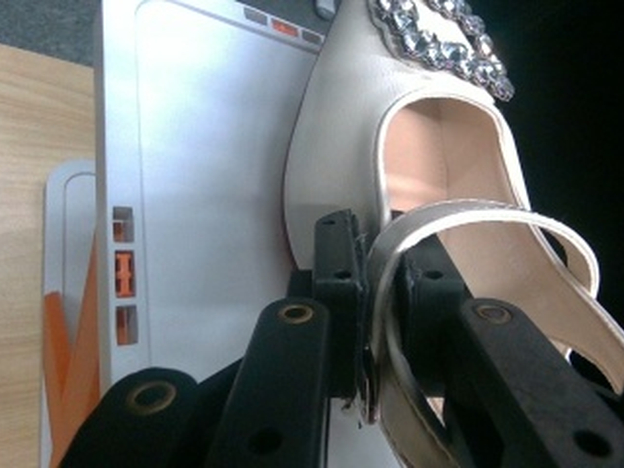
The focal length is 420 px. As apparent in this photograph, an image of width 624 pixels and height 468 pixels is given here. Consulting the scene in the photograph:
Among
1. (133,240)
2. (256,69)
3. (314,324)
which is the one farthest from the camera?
(256,69)

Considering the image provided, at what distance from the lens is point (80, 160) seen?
265 millimetres

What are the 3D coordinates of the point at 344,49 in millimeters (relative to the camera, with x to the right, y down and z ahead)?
(12, -67, 154)

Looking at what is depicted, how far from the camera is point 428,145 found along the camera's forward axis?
0.553 feet

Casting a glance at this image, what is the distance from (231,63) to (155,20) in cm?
2.7

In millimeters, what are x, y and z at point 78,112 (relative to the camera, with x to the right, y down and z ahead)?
(-152, -80, 282)

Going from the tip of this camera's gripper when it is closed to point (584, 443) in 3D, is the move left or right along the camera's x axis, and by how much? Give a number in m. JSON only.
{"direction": "right", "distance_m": 0.018}

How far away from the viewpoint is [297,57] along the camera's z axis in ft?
0.554

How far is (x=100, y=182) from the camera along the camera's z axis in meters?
0.116

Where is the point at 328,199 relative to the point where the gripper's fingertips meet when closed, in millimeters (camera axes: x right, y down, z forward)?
(-9, -18, 14)

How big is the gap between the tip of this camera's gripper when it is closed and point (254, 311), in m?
0.041

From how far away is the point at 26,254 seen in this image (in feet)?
0.810

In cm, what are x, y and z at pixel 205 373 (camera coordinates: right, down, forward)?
(-2.9, 3.9, 11.8)

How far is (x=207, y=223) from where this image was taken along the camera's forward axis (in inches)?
5.10

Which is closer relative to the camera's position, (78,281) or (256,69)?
(256,69)

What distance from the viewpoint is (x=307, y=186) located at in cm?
13.1

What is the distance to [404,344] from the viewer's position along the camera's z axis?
0.270 ft

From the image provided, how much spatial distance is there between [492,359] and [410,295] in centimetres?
2.1

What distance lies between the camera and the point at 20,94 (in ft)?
0.867

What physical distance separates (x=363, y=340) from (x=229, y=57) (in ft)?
0.371

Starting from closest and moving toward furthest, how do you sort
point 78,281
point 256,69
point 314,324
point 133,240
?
point 314,324 < point 133,240 < point 256,69 < point 78,281

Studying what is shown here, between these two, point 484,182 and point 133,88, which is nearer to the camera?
point 133,88

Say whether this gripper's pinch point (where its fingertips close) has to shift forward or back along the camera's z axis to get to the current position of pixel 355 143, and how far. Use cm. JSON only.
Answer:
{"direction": "forward", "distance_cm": 1.8}

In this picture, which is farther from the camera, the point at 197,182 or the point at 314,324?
the point at 197,182

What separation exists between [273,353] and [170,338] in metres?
0.060

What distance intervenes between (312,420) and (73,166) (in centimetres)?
26.3
